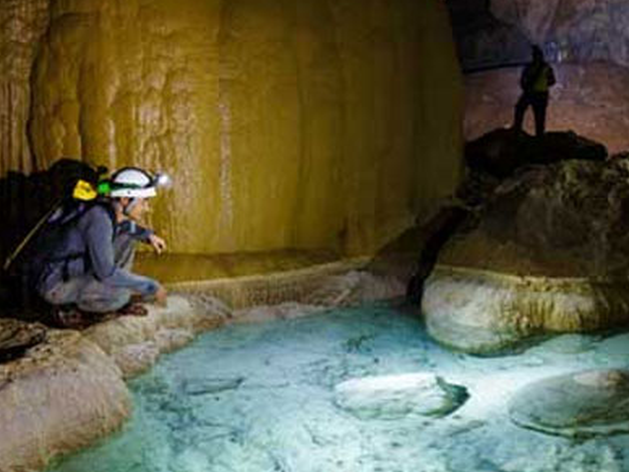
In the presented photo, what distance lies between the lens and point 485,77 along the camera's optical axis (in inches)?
673

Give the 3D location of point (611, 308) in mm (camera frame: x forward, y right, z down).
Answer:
(6328, 2311, 566)

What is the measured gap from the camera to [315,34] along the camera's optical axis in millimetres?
7624

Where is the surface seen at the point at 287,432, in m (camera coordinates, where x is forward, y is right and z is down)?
(4.57, -0.15, 1.09)

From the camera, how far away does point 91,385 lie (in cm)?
455

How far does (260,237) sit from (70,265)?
221cm

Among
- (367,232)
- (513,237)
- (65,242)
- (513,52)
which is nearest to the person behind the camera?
(65,242)

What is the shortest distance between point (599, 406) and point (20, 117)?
515cm

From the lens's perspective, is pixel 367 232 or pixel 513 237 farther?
pixel 367 232

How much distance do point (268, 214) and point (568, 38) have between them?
12.3 meters

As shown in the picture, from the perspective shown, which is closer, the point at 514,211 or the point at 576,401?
the point at 576,401

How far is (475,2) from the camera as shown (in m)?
19.7

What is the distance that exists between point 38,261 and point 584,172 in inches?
184

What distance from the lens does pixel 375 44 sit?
798cm

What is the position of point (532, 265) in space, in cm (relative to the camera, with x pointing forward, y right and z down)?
(646, 173, 23)

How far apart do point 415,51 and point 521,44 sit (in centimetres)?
1161

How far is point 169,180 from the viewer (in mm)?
6632

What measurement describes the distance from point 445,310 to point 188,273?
7.17ft

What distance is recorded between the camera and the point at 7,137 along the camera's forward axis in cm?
694

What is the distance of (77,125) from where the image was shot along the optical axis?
6.95 metres

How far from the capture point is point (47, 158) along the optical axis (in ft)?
22.8

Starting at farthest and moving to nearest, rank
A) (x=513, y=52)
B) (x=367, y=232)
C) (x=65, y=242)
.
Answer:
1. (x=513, y=52)
2. (x=367, y=232)
3. (x=65, y=242)

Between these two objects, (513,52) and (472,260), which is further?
(513,52)
